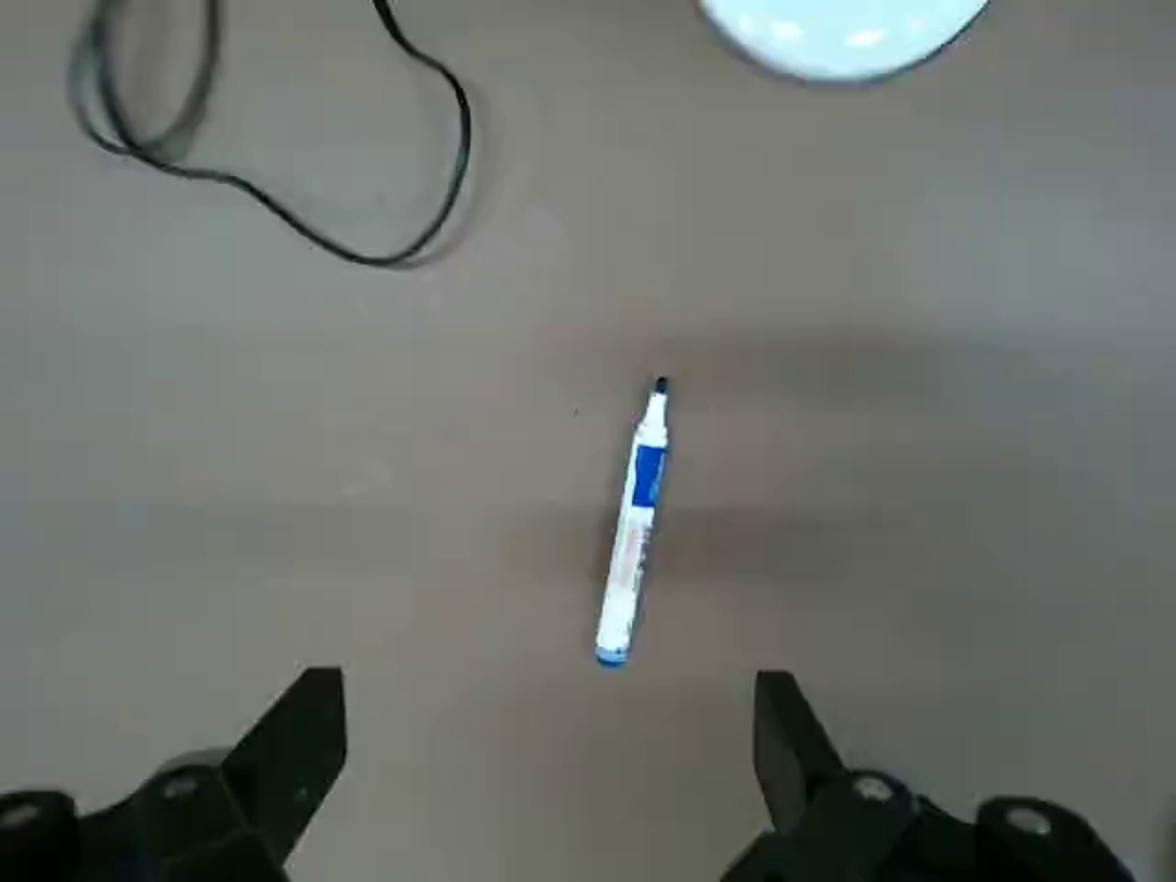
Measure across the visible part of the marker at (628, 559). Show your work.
True size ≈ 13.7 cm
Opposite edges: (609, 666), (662, 377)
Size in pixels = √((662 − 609)² + (666 − 377)²) = 294 px
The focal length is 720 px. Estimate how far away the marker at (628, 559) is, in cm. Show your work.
Depth = focal length × true size ÷ size in pixels = 720 × 13.7 ÷ 294 = 33.6 cm
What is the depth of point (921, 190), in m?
0.300
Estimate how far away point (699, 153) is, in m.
0.299
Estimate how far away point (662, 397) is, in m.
0.313
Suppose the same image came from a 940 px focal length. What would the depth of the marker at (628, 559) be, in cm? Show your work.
Depth = focal length × true size ÷ size in pixels = 940 × 13.7 ÷ 294 = 43.8 cm
